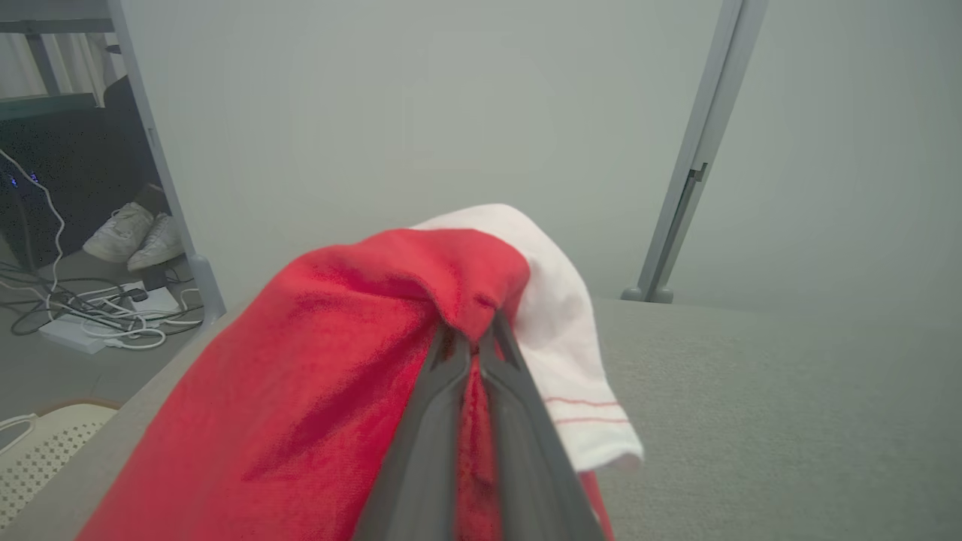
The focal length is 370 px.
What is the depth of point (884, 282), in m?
0.751
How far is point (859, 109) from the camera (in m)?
0.595
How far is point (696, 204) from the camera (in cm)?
70.1
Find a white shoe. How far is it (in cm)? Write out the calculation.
Position in the image: (115, 241)
Edge pixels: (100, 258), (145, 209)
Apparent size = √((145 − 100)² + (258 − 209)²) = 67 px
Actual size ≈ 21.0 cm
Distance = focal length × actual size ÷ apparent size = 370 × 21.0 ÷ 67 = 116.0 cm
